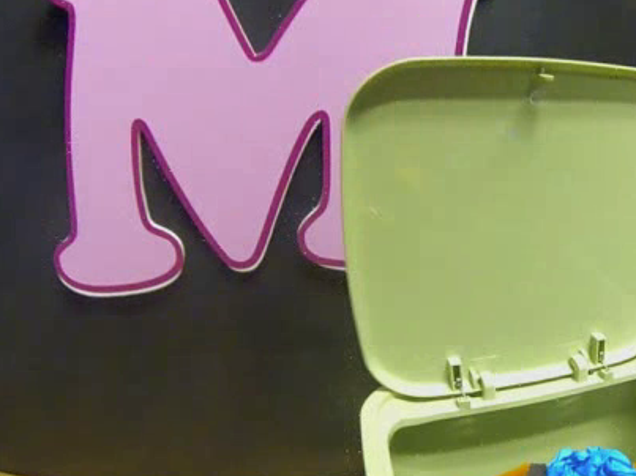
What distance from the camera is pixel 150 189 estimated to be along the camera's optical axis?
0.377 meters

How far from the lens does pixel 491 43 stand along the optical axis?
339mm

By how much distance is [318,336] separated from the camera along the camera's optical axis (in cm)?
41.9

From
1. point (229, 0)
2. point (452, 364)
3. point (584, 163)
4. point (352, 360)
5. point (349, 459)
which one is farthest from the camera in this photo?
point (349, 459)

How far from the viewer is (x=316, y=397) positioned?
17.61 inches

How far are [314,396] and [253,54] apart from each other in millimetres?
321

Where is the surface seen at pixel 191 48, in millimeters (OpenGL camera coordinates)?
(-108, 148, -345)

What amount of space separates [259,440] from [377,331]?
291mm

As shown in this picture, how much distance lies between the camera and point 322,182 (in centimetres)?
37.5

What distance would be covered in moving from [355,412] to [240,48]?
361mm

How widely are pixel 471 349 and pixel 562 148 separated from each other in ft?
0.425

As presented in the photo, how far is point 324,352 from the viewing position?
42.5 cm

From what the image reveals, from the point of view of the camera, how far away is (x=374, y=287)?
0.245 m

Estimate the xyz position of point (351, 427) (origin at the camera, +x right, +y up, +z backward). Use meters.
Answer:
(0.018, -0.205, -0.467)

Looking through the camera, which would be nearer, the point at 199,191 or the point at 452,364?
the point at 452,364

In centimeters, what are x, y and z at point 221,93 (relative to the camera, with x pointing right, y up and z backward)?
(-7.9, 11.3, -35.5)

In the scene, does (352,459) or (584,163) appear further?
(352,459)

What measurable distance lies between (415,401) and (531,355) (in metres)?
0.073

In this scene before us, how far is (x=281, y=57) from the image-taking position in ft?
1.139

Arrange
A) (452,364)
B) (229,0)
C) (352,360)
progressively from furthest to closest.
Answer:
(352,360)
(229,0)
(452,364)

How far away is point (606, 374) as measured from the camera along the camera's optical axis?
0.248m

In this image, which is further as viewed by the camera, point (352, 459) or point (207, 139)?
point (352, 459)

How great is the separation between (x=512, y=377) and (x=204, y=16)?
345mm
